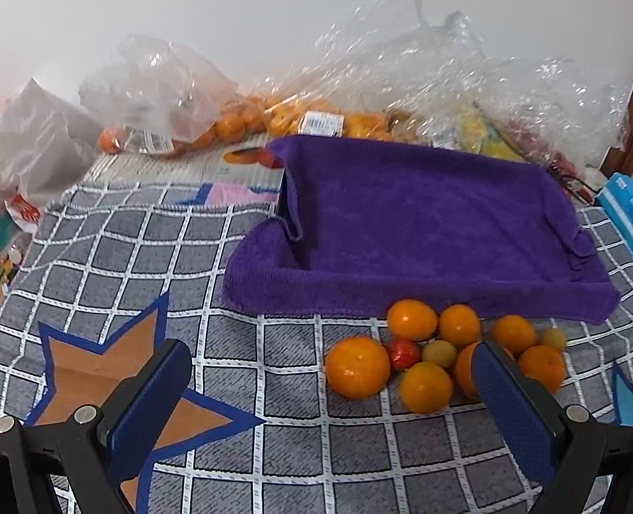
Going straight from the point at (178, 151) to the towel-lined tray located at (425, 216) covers 0.317 meters.
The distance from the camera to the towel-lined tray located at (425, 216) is 0.331 meters.
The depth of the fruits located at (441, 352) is 0.214 meters.
